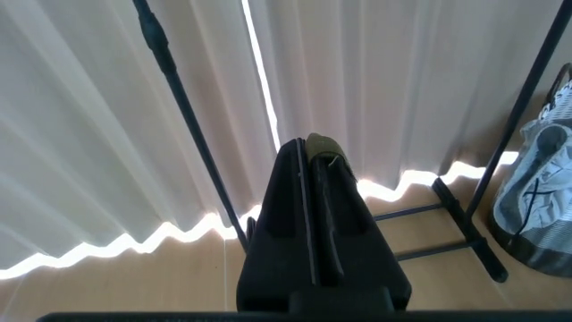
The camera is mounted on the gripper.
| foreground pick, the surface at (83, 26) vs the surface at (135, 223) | the surface at (83, 26) |
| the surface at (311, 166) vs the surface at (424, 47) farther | the surface at (424, 47) |
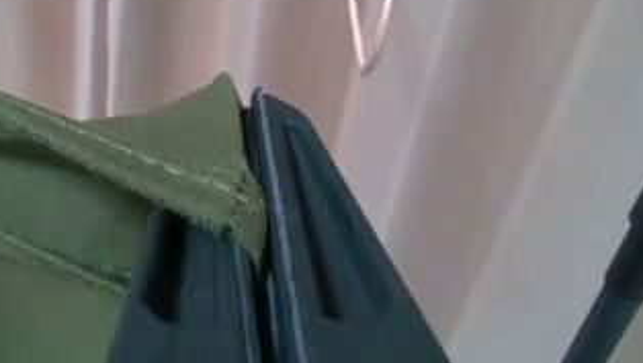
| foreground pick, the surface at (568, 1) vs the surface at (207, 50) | the surface at (568, 1) |
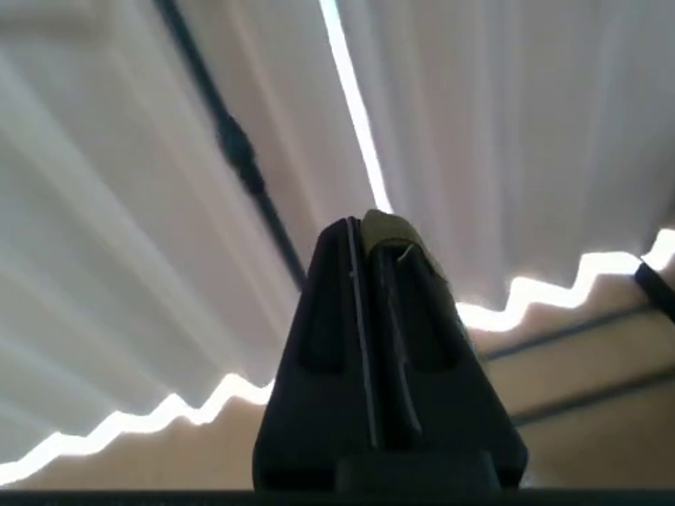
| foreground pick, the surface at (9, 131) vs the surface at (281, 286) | the surface at (9, 131) |
